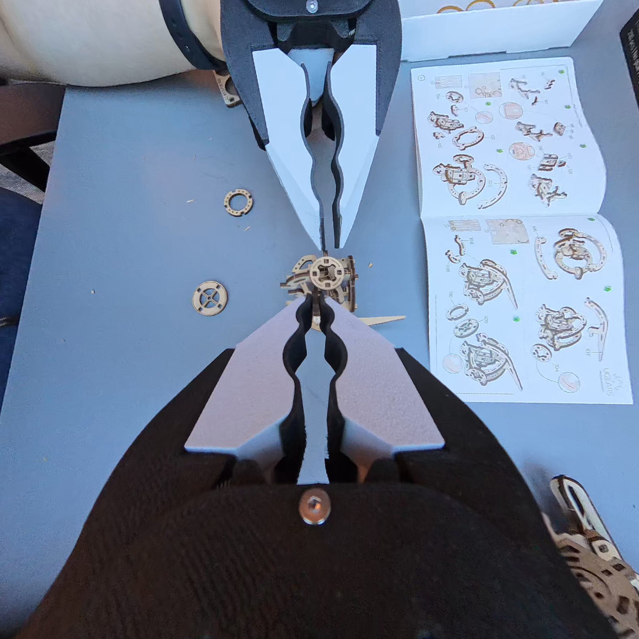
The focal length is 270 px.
The Euclidean distance from the white box at (484, 31) to the sub-assembly at (326, 275) measures 27.1 cm.
The sub-assembly at (326, 275) appears at a camera distance of 16.8 cm.
The distance separating the open instruction booklet at (518, 242) and the spot at pixel (8, 434) is roughly 43.8 cm.
From the viewpoint of this photo, the spot at pixel (546, 445) is 19.3 cm away.
The z-distance from the camera to the spot at pixel (137, 2) is 20.5 cm.
